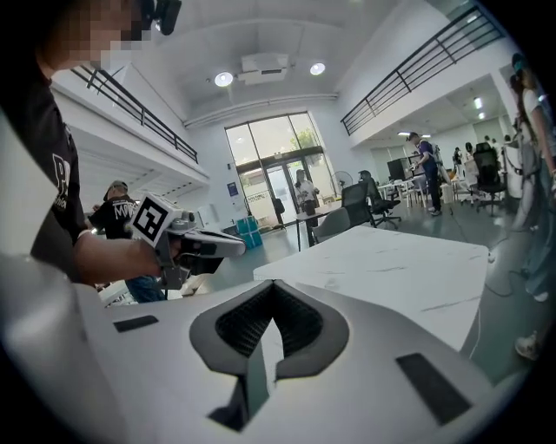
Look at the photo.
Measured from the camera, the spot at pixel (256,207) is 4.74m away.
Measured from the camera, the spot at pixel (235,260) is 3.14m away.
Measured from the camera, the spot at pixel (208,140) is 4.19m away.
Measured from the camera, the spot at pixel (252,171) is 4.65m away.
Measured from the camera, the spot at pixel (390,207) is 1.96m away.
Measured from the camera, the spot at pixel (254,211) is 4.74m away.
